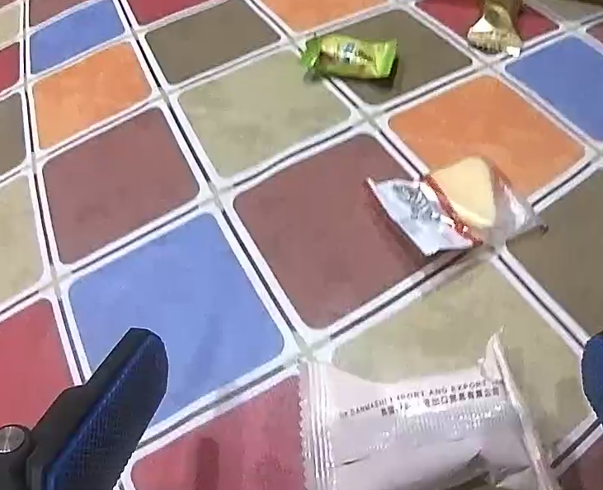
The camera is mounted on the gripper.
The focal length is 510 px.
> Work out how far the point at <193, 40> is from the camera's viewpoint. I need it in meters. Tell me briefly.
Seen from the camera, the point at <193, 40> lies at a depth of 0.271 meters.
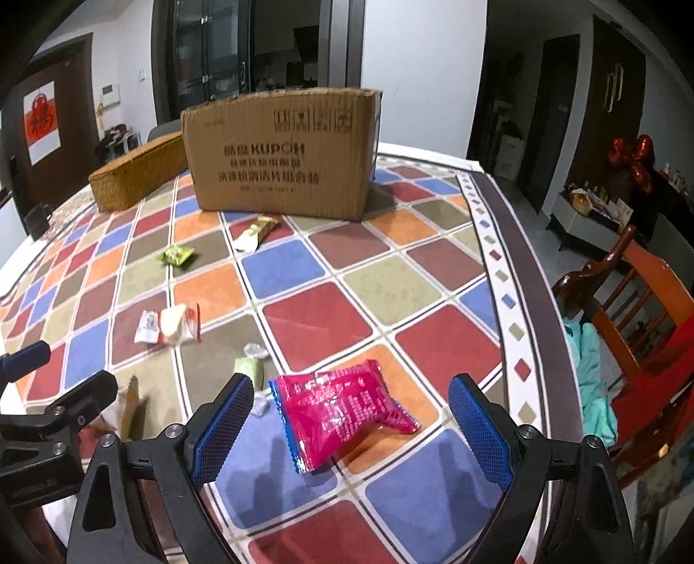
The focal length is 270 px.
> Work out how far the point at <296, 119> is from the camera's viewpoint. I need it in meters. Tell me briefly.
Seen from the camera, the point at <296, 119> lies at a depth of 0.219 meters.
